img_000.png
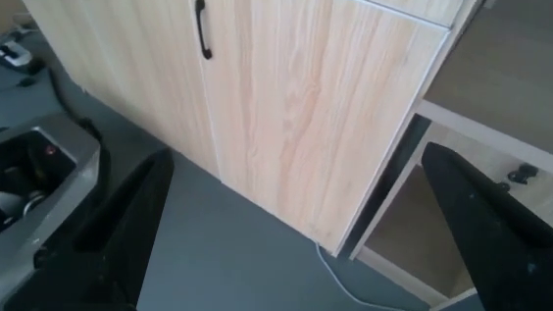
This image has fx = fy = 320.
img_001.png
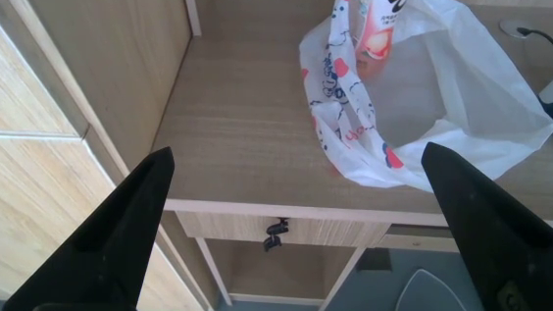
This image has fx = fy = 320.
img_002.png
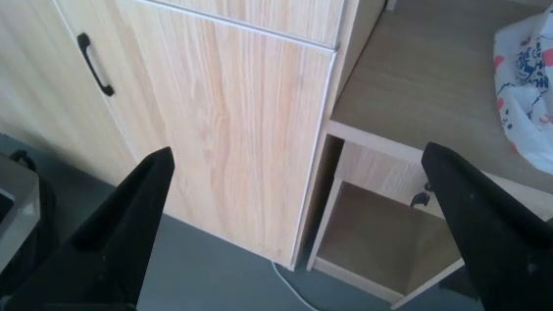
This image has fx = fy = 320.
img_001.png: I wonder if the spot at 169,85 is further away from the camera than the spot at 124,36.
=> Yes.
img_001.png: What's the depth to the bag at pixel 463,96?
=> About 44.0 centimeters.
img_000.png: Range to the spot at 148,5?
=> About 67.2 centimeters.
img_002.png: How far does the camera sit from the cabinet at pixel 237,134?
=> About 54.1 centimeters.
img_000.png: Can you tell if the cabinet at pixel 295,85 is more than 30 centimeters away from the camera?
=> Yes.
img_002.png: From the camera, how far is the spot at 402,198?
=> About 52.0 centimeters.
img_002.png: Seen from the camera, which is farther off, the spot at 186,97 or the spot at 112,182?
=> The spot at 112,182.
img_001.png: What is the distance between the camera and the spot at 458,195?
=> About 10.6 centimeters.
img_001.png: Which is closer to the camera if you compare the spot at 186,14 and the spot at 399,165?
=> The spot at 399,165.
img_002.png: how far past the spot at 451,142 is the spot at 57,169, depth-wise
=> About 71.3 centimeters.
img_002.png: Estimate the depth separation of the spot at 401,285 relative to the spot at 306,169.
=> About 31.6 centimeters.
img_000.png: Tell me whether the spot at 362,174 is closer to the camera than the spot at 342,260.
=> Yes.
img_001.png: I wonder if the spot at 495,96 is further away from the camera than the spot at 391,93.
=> No.
